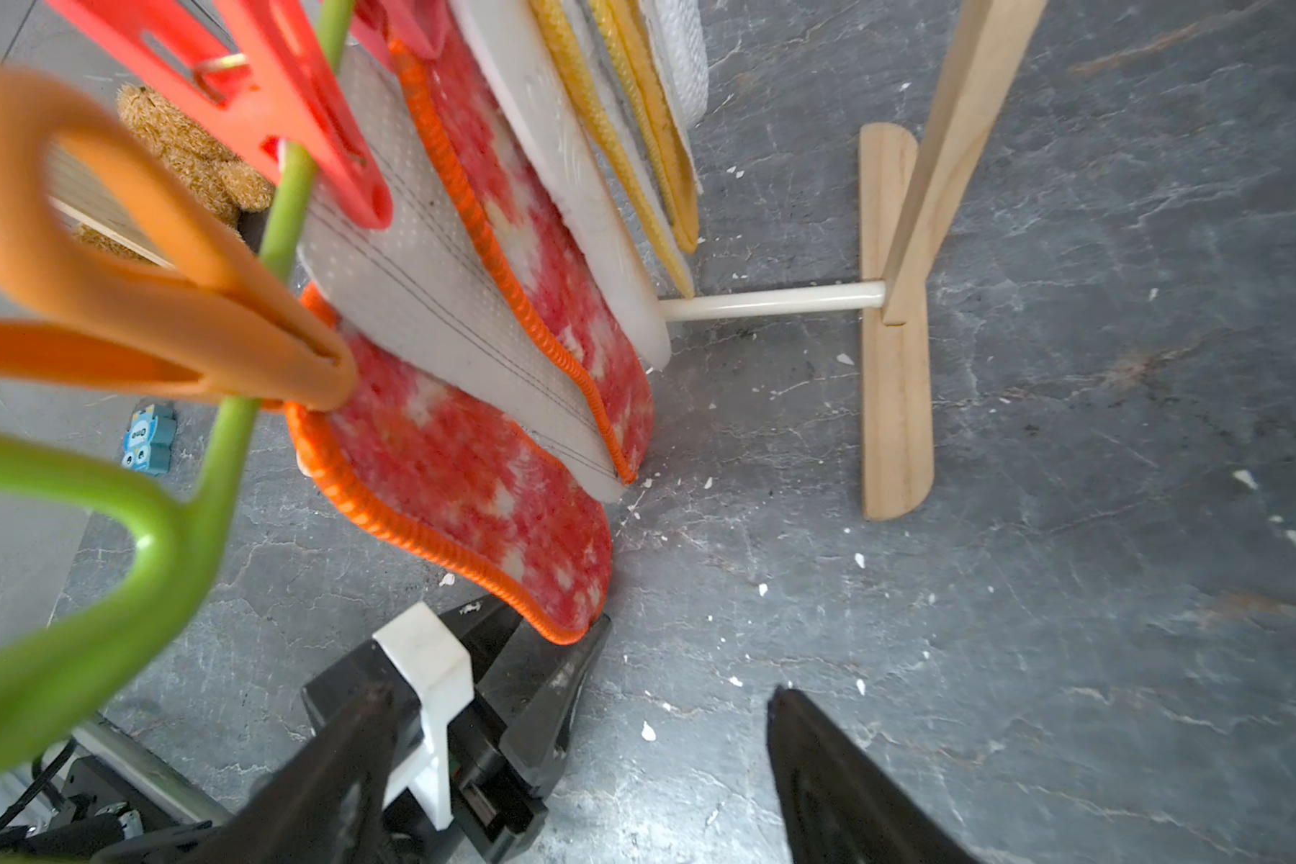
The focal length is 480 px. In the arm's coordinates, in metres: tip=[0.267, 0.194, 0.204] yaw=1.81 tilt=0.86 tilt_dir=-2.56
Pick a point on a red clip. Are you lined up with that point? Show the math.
Red clip: pixel (298, 112)
Where the gripper would land if lowered vertically: (718, 648)
Error right in the picture ≈ -0.029 m
Error up in the picture ≈ 0.088 m
Picture right, in the arm's axes = (cos(yaw), sin(yaw)) = (cos(1.81), sin(1.81)) = (-0.237, 0.972)
Picture up, in the arm's axes = (-sin(yaw), cos(yaw)) = (-0.972, -0.237)
Move = error right × picture right + error up × picture up = -0.029 × (-0.237, 0.972) + 0.088 × (-0.972, -0.237) = (-0.079, -0.049) m
Goal = tip + move = (0.267, 0.194) + (-0.079, -0.049) = (0.188, 0.145) m
Length of the move = √((-0.079)² + (-0.049)²) = 0.093 m
Lined up (within 0.02 m)? 0.093 ≥ 0.02, so no
